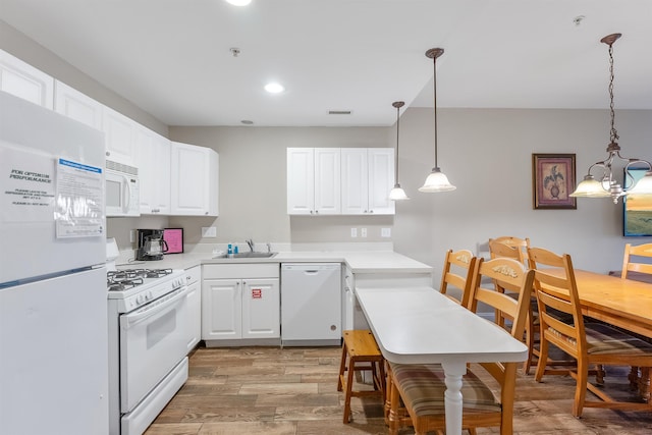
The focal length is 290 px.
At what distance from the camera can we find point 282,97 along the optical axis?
266 cm

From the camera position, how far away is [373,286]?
218cm

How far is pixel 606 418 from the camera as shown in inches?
71.7

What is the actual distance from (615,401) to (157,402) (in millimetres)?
3052

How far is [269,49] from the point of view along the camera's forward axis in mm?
1924

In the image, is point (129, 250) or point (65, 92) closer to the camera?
point (65, 92)

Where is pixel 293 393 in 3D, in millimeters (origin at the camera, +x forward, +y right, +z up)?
(2082, -233, -1281)

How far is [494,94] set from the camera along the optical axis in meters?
3.12

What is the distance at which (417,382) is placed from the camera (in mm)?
1303

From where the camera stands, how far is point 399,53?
6.45 ft

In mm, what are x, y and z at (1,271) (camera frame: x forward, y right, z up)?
(896, -1016, -169)

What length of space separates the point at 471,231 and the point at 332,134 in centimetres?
206

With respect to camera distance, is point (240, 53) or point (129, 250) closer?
point (240, 53)

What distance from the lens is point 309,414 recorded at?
187cm

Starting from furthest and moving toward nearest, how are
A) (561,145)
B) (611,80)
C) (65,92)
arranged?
(561,145) > (611,80) > (65,92)

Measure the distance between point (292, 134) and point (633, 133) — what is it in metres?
4.21

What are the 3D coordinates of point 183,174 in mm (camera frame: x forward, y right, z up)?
(3064, -1521, 458)

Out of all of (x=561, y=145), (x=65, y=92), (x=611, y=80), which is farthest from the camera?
(x=561, y=145)

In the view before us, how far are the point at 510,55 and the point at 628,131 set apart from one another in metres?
2.54

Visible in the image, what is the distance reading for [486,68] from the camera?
258 centimetres

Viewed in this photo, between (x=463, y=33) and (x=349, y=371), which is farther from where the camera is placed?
(x=463, y=33)

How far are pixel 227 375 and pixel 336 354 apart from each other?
97 centimetres

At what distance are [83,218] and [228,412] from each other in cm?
151
